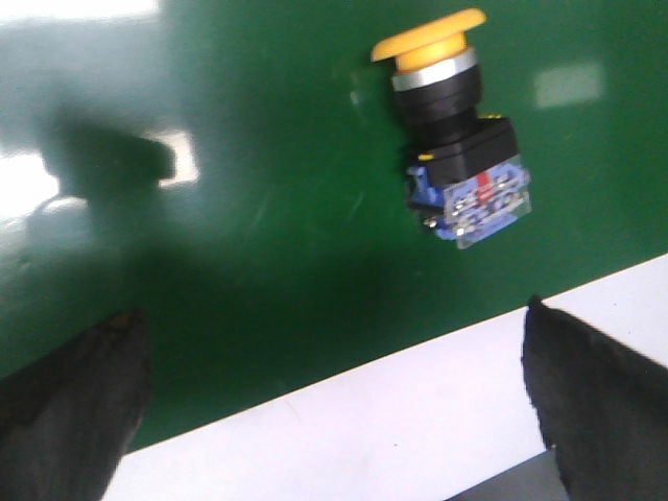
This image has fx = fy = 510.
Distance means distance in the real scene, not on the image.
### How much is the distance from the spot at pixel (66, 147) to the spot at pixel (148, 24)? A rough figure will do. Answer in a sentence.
The spot at pixel (148, 24) lies at a distance from the spot at pixel (66, 147) of about 4 cm.

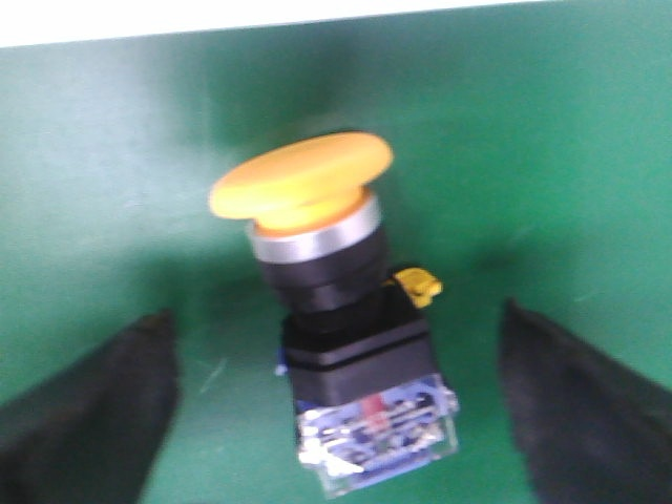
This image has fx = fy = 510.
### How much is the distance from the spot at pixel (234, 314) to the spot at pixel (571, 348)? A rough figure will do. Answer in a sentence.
The spot at pixel (571, 348) lies at a distance from the spot at pixel (234, 314) of about 8 cm.

